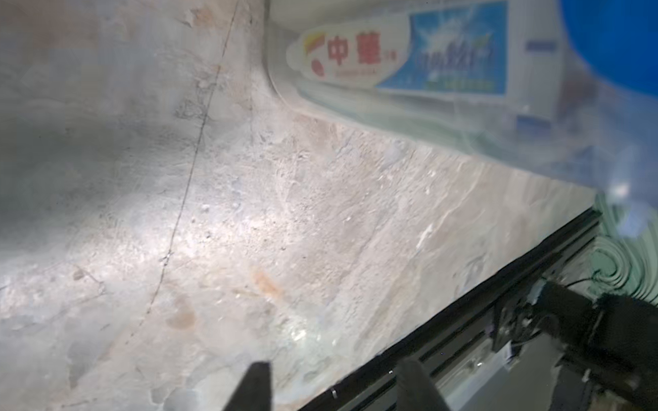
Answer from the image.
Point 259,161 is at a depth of 166 mm.
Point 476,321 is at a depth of 370 mm.
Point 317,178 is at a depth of 190 mm.
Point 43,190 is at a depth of 120 mm.
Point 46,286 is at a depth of 129 mm.
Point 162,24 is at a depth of 126 mm.
